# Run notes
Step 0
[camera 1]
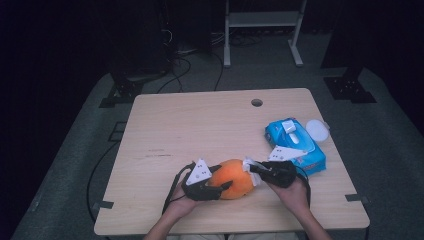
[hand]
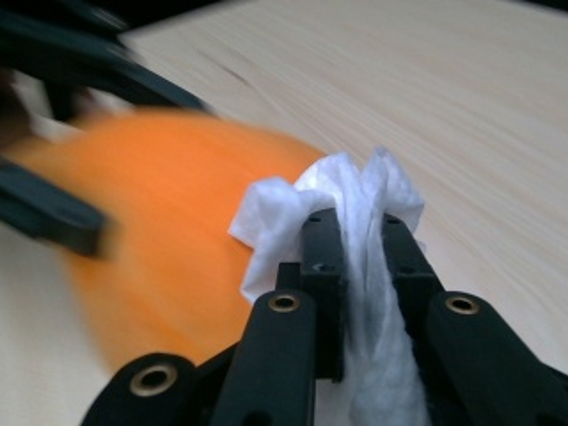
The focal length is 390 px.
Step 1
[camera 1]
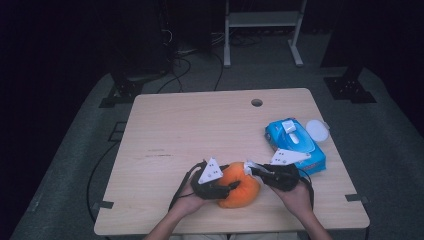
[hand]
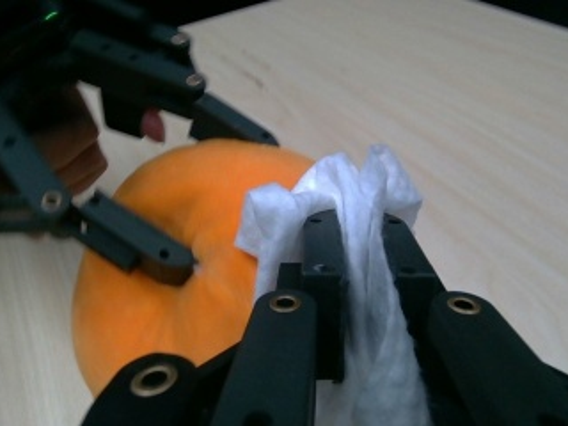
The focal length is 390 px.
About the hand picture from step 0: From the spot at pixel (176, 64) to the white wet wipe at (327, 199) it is 364 millimetres.
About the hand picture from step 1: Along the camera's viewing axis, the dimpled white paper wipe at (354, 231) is 92 millimetres out.
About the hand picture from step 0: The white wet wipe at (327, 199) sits 106 millimetres from the camera.
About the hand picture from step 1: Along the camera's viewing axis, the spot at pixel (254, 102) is 362 millimetres out.
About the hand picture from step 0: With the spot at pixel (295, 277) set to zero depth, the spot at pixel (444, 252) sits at 125 millimetres.
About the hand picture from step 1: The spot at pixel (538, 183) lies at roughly 253 millimetres from the camera.
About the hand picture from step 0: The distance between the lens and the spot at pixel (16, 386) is 193 millimetres.
